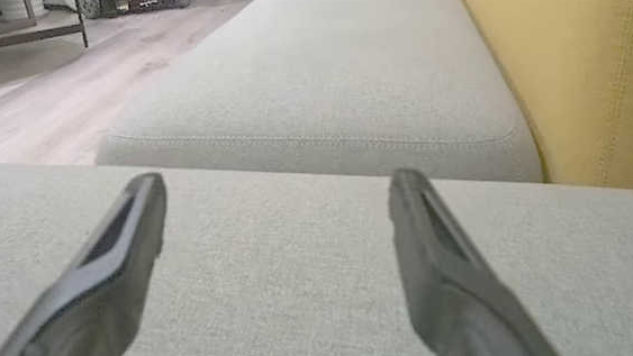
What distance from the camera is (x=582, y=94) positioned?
59.3 cm

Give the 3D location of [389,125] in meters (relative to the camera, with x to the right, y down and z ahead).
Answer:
(0.085, -0.063, 0.658)

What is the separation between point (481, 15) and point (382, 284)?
0.98 m

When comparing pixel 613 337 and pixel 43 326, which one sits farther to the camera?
pixel 613 337

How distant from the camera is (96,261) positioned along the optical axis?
0.08m

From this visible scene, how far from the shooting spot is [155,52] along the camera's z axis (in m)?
2.39

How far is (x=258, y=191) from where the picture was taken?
1.523 ft

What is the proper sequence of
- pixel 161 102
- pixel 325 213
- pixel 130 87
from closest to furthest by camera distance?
pixel 325 213 → pixel 161 102 → pixel 130 87

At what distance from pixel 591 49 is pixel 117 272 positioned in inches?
23.24

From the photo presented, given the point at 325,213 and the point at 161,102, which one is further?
the point at 161,102

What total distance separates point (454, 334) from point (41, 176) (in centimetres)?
52.5

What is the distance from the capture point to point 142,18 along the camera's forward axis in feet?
10.12

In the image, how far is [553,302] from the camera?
31.9 centimetres

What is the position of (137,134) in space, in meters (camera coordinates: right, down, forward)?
(-0.231, -0.056, 0.695)

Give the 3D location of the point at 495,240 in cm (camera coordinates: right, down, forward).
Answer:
(11.6, 4.1, 37.7)

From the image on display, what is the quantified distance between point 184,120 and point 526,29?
49.0cm

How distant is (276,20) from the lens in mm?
1064

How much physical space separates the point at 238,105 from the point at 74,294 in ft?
2.11

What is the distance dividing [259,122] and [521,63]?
15.87 inches

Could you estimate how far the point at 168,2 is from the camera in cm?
331.1

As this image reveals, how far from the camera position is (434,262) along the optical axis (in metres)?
0.09

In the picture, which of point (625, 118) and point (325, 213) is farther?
point (625, 118)

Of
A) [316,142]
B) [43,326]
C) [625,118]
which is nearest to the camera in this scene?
[43,326]
